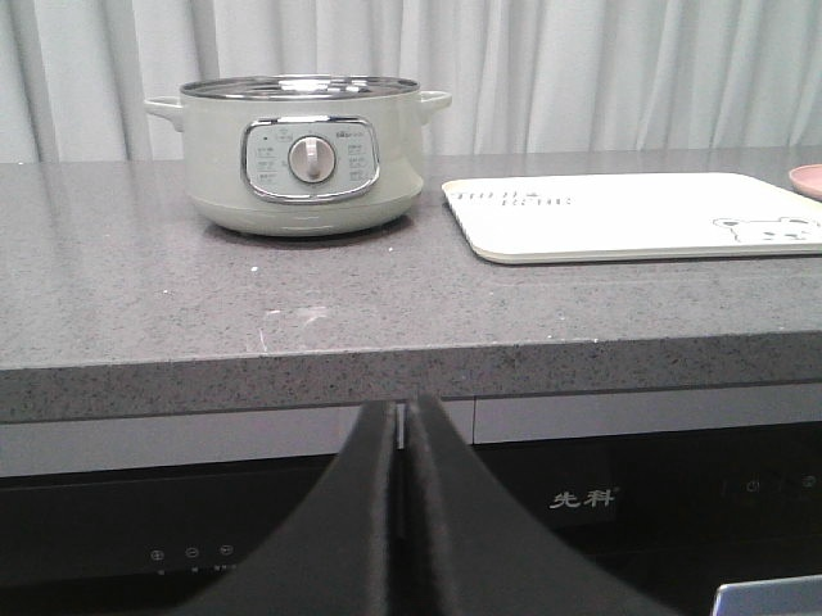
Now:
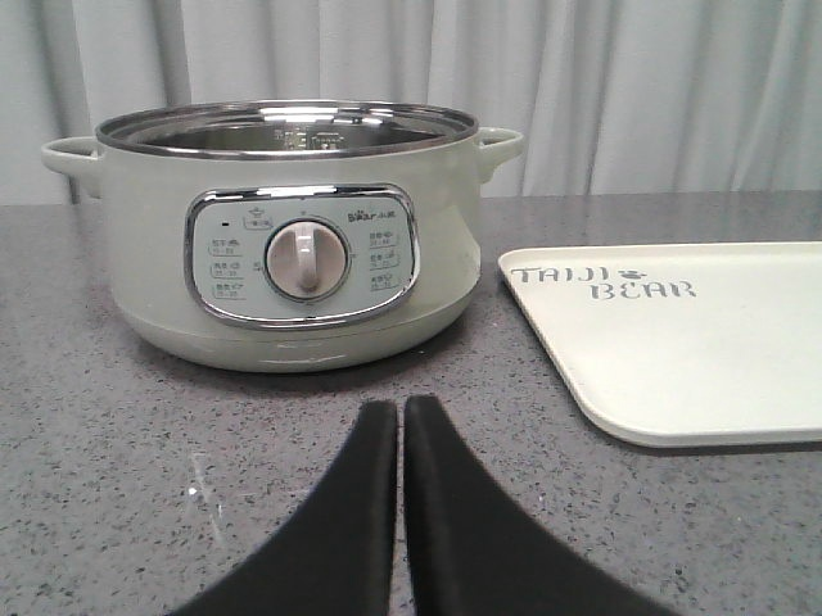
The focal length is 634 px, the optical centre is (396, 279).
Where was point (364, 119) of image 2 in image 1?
[347, 88]
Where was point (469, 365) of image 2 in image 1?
[413, 236]
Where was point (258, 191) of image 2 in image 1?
[284, 119]
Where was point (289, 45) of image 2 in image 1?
[293, 38]
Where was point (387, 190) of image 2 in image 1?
[358, 120]
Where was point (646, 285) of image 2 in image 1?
[540, 199]
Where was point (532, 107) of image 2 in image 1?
[479, 85]
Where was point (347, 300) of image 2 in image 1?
[335, 186]
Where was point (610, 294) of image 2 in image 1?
[514, 204]
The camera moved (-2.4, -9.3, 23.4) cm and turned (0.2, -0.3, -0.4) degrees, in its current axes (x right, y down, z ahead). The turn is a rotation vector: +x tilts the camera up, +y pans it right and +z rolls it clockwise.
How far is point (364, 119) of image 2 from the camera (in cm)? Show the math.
In image 1: (347, 88)
Lens distortion: small
Without the rotation = (347, 88) rotated by (-0.2, 0.3, 0.4) degrees = (352, 90)
Parallax in y = 90 - 119 = -29 px
Pixels from centre = 90 - 279 = -189 px
Depth = (focal length * move down - pixels from centre * move ahead) / parallax = (634 * (-9.3) - (-189) * 23.4) / (-29) = (-5896.2 - (-4422.6)) / (-29) = -1473.6 / (-29) = 50.8 cm
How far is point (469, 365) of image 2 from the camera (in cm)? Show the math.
In image 1: (413, 236)
Lens distortion: small
Without the rotation = (413, 236) rotated by (-0.2, 0.3, 0.4) degrees = (417, 238)
Parallax in y = 238 - 365 = -127 px
Pixels from centre = 238 - 279 = -41 px
Depth = (focal length * move down - pixels from centre * move ahead) / parallax = (634 * (-9.3) - (-41) * 23.4) / (-127) = (-5896.2 - (-959.4)) / (-127) = -4936.8 / (-127) = 38.9 cm
